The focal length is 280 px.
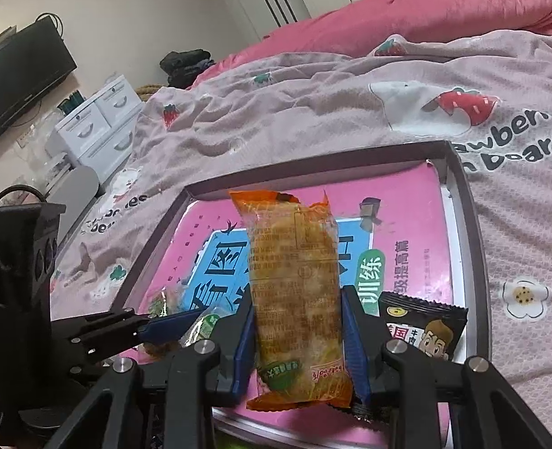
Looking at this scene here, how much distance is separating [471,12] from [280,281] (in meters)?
0.671

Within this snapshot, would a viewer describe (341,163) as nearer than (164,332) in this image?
No

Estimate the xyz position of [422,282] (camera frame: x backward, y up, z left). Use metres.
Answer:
(-0.154, -0.037, -0.091)

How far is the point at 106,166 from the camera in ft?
4.093

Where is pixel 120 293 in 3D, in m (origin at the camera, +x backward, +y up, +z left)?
(-0.250, -0.071, 0.162)

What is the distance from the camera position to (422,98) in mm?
248

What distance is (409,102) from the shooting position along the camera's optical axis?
0.854ft

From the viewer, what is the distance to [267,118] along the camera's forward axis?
1.337ft

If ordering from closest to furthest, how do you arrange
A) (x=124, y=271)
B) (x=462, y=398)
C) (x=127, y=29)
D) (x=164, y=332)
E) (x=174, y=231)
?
(x=462, y=398) → (x=164, y=332) → (x=174, y=231) → (x=124, y=271) → (x=127, y=29)

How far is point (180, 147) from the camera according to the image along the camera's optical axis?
45.7 centimetres

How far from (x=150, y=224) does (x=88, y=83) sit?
175.4 centimetres

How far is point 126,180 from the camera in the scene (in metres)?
0.568

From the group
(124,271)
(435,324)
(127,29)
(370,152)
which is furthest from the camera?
(127,29)

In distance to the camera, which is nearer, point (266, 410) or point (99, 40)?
point (266, 410)

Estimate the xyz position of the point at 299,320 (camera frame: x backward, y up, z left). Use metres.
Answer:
(-0.102, -0.037, -0.009)

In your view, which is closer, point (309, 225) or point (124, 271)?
point (309, 225)

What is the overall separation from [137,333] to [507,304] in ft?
0.785

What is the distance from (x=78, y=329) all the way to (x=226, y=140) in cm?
34.9

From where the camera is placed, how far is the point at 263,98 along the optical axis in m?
0.445

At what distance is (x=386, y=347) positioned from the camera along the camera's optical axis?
0.073 metres

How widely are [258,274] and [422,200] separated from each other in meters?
0.154

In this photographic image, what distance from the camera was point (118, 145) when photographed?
130.3 cm

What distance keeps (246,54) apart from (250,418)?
0.924 meters
